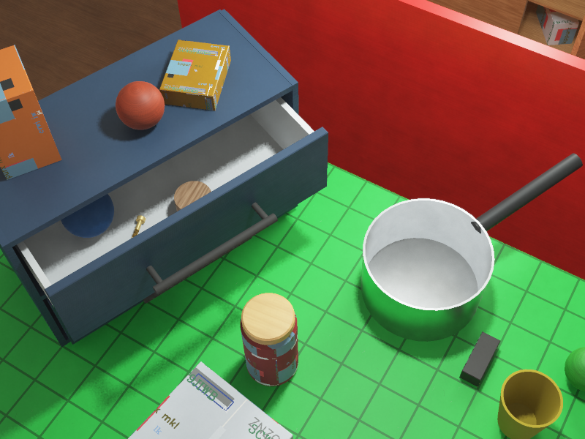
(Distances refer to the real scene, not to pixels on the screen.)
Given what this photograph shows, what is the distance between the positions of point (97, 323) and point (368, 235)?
0.369 m

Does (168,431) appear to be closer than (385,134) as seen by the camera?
Yes

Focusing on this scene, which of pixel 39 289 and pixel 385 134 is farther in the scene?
pixel 385 134

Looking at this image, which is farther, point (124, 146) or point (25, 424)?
point (25, 424)

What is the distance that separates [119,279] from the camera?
92.5 cm

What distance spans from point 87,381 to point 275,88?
453 mm

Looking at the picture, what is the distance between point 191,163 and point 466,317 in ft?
1.367

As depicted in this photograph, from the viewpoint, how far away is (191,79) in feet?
3.230

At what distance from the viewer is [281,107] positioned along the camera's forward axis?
1.039 m

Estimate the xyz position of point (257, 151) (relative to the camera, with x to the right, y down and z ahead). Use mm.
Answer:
(-48, -92, 1109)

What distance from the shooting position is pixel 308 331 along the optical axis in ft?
3.633

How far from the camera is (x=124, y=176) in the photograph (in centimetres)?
93.9

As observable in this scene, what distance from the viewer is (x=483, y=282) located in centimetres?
109.5

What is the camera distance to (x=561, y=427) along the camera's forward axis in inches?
40.46

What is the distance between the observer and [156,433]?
97.1cm

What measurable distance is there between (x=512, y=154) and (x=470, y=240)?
27.5 cm

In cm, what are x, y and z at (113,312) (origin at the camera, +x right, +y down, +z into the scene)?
(-21.1, 10.9, 96.6)

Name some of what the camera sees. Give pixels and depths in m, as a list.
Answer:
- cup (528, 404): 1.035 m
- pot (436, 260): 1.161 m
